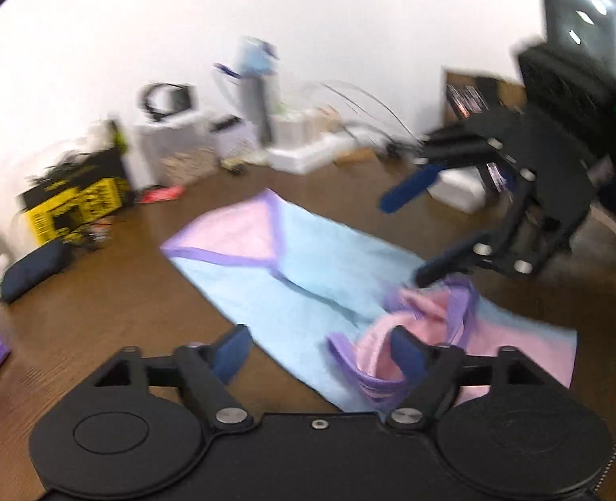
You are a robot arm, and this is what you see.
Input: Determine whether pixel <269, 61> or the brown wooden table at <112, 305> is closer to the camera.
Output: The nearer one is the brown wooden table at <112, 305>.
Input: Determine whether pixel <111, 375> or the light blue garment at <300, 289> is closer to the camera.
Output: The nearer one is pixel <111, 375>.
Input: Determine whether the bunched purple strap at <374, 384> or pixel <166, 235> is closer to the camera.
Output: The nearer one is the bunched purple strap at <374, 384>.
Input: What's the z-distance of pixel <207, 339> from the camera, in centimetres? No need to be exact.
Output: Pixel <207, 339> sits about 20 cm away.
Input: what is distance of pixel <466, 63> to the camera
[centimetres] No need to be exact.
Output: Its depth is about 82 cm.
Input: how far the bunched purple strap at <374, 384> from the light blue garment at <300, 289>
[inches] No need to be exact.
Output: Best guess: 4 in.
